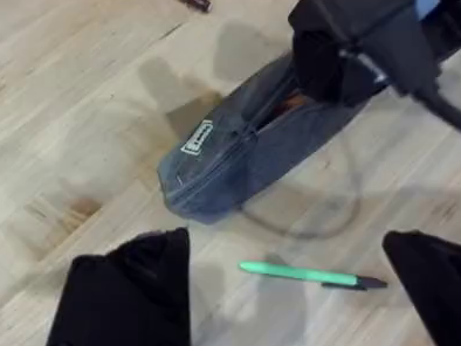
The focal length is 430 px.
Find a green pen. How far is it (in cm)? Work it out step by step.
Location: (336, 279)
Opposite edges: (240, 266), (385, 287)
Apparent span = √((385 - 240)² + (287 - 266)²) = 147 px
Physical span ≈ 14.5 cm
Depth = focal length · physical span / apparent span = 430 · 14.5 / 147 = 42.4 cm
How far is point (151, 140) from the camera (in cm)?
41.0
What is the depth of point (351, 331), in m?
0.403
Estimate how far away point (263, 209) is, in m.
0.414
